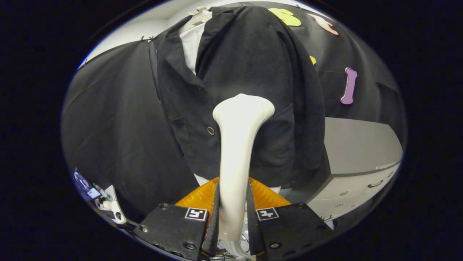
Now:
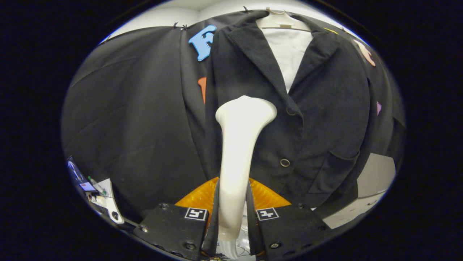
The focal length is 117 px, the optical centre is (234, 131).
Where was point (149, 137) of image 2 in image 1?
[138, 140]
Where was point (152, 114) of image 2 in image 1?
[136, 120]
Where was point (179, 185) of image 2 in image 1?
[174, 183]
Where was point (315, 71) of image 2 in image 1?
[207, 51]
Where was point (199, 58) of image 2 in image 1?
hidden
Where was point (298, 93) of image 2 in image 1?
[201, 73]
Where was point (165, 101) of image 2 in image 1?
[145, 107]
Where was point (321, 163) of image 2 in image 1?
hidden
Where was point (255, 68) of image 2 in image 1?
[172, 67]
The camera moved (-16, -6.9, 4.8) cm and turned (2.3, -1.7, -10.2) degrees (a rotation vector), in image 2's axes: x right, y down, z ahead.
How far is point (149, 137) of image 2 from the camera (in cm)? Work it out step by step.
Same point in image 1: (138, 140)
Lens distortion: too large to triangulate
Depth ≈ 67.2 cm
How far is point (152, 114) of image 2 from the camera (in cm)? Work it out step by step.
Same point in image 1: (136, 120)
Lens distortion: too large to triangulate
Depth ≈ 64.8 cm
